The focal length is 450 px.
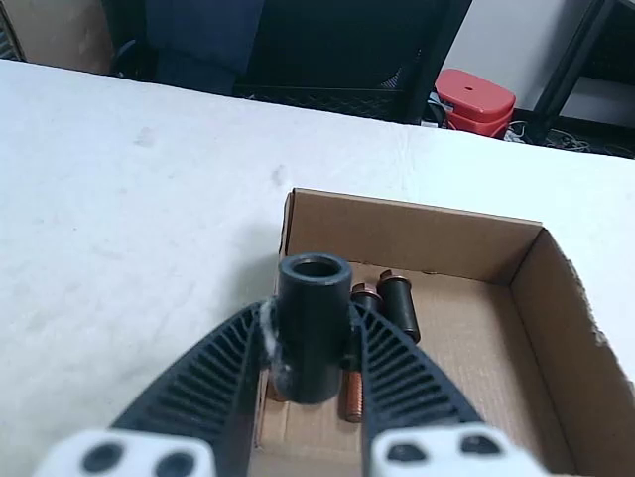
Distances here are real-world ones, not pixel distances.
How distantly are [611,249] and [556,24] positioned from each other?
195.4 cm

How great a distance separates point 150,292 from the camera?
0.826 feet

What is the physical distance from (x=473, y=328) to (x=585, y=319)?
61 millimetres

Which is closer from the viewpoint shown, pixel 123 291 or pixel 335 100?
pixel 123 291

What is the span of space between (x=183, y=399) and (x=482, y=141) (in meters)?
0.43

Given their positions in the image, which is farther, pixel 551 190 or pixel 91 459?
pixel 551 190

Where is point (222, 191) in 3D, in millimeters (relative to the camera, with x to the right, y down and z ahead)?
(-77, -35, 330)

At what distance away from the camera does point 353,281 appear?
280mm

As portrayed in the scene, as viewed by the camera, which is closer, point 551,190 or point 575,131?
point 551,190

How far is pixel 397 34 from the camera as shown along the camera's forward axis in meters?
0.61

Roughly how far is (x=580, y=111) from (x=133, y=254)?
96.46 inches

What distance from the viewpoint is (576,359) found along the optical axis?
0.757 feet

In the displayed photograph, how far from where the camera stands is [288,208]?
9.85 inches

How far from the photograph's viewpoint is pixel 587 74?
1977 millimetres

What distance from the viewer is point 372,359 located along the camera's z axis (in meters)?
0.10

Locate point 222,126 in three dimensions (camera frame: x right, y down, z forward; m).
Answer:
(-0.093, -0.100, 0.399)

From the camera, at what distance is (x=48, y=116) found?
36.9 centimetres

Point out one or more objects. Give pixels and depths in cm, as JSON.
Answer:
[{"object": "cardboard box", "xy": [417, 239], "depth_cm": 28.1}, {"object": "black sleeve", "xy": [315, 318], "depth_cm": 11.4}]
